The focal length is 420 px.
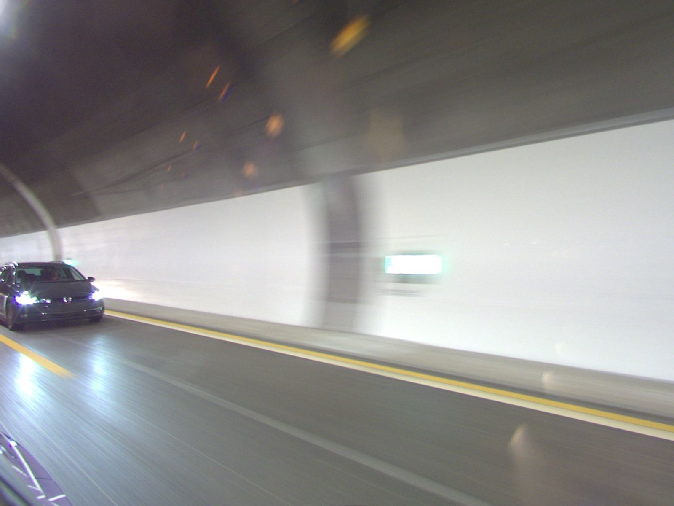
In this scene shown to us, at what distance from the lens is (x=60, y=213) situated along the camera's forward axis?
66.2 feet

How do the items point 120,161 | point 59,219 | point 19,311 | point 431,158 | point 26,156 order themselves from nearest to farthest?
1. point 431,158
2. point 19,311
3. point 120,161
4. point 26,156
5. point 59,219

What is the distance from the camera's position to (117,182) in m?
14.8

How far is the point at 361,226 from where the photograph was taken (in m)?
8.29

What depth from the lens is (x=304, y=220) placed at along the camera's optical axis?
936 cm

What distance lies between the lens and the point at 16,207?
23.9 m

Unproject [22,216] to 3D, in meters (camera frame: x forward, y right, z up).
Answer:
(24.18, -17.42, 2.01)

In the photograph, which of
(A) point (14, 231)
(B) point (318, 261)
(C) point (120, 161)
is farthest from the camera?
(A) point (14, 231)

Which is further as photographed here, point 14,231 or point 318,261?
point 14,231

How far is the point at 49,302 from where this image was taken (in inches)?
426

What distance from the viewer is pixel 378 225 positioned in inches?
313

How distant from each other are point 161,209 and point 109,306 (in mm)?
3286

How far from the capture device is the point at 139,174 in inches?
533

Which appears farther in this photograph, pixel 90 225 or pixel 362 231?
pixel 90 225

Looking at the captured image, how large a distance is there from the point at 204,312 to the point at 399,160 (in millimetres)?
6950

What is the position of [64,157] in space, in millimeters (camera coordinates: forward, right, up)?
(15974, -10007, 3409)

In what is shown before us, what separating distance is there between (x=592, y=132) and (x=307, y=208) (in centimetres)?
561

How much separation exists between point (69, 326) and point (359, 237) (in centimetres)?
683

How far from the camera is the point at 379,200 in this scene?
7.88 meters

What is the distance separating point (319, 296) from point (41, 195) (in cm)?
1793

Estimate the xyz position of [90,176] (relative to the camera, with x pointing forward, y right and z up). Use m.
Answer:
(15.88, -9.03, 2.74)

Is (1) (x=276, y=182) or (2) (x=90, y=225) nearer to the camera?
(1) (x=276, y=182)

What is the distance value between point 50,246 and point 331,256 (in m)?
20.8
